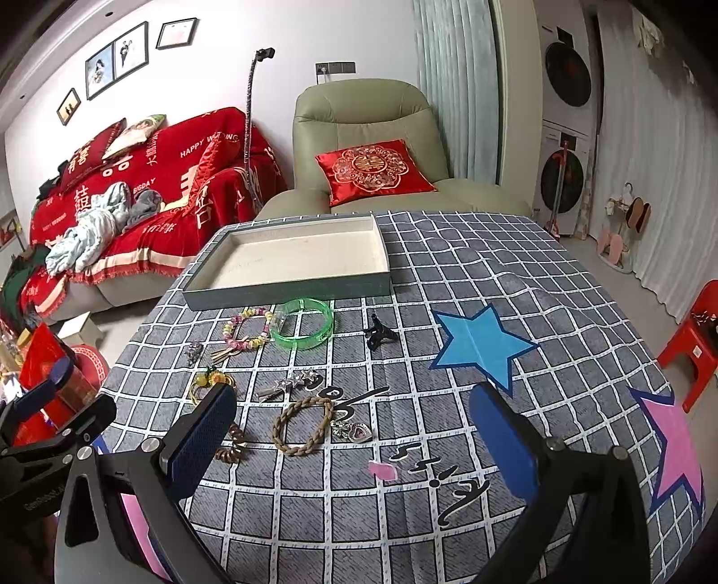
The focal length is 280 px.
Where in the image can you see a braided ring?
(304, 425)

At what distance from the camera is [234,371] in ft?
0.886

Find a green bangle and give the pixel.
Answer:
(304, 324)

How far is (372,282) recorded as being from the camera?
0.337 m

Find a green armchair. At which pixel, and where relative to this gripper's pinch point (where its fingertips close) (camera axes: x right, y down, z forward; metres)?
(363, 134), offset (0.059, -0.878, 1.032)

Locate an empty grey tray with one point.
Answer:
(287, 292)

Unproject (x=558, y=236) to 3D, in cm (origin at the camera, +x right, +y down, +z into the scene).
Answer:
(152.7, -51.5, 156.3)

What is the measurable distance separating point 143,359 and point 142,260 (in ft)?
3.167

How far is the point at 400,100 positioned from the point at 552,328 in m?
1.386

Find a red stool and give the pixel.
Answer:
(693,332)

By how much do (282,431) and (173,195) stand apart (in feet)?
5.469

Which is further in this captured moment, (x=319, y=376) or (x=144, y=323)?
(x=144, y=323)

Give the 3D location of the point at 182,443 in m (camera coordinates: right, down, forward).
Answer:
(-0.052, 0.042, 0.065)

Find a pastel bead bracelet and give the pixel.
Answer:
[248,331]

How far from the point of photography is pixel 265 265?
432mm

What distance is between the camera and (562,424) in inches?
7.21

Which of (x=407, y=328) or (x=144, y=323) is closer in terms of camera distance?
(x=407, y=328)

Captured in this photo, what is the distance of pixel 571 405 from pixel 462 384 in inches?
4.83

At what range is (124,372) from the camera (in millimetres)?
266

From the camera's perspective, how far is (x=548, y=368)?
23.6 cm

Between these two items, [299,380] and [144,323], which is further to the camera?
[144,323]

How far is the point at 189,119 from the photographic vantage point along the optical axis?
119.6 cm

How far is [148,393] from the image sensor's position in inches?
9.77
